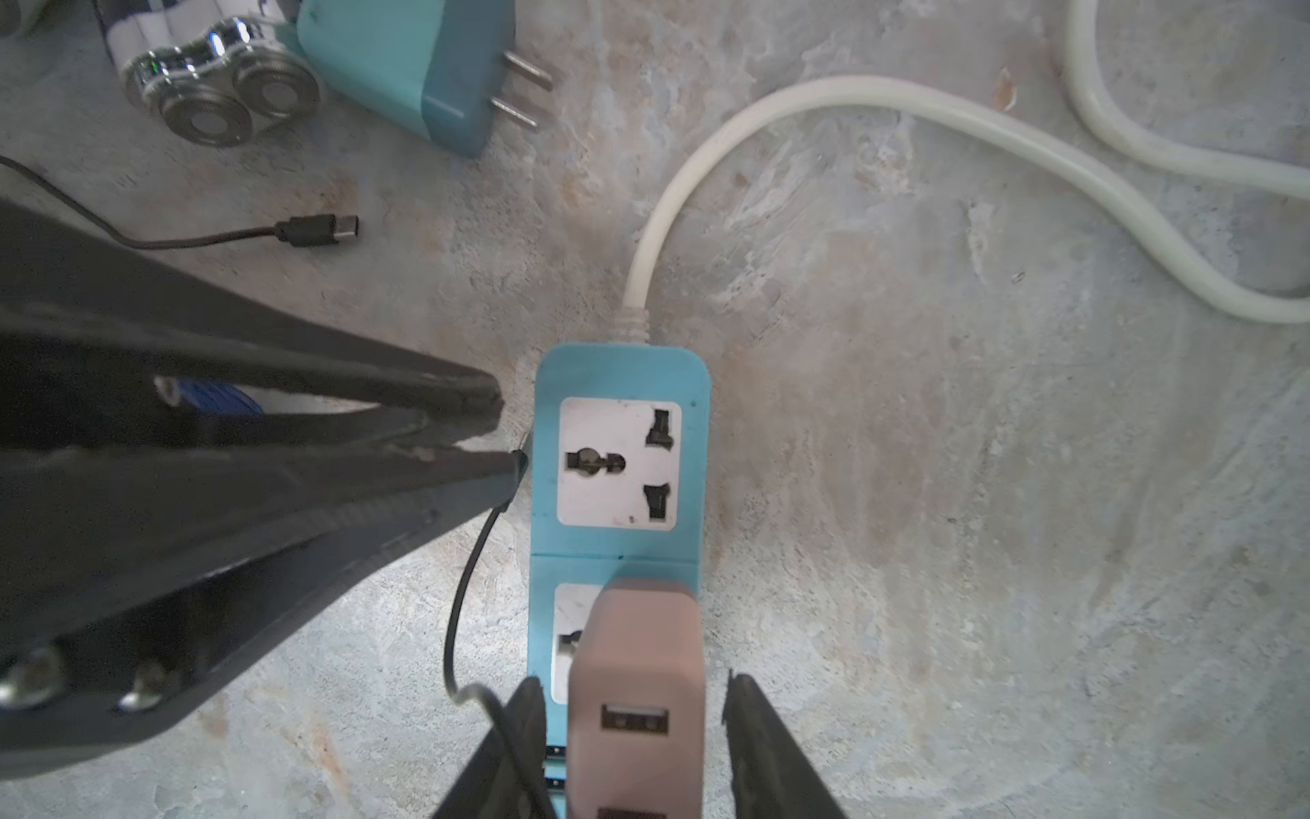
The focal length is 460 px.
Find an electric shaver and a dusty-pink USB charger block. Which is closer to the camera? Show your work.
Electric shaver: pixel (205, 99), depth ≈ 13.0 cm
Dusty-pink USB charger block: pixel (638, 652), depth ≈ 8.7 cm
Depths: 8.7 < 13.0
Answer: dusty-pink USB charger block
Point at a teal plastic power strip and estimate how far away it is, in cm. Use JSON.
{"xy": [619, 376], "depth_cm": 12.0}
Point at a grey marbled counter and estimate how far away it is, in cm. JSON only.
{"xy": [993, 497], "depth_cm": 15.8}
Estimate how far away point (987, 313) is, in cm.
15.4
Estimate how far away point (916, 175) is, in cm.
15.2
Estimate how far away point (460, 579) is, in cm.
16.4
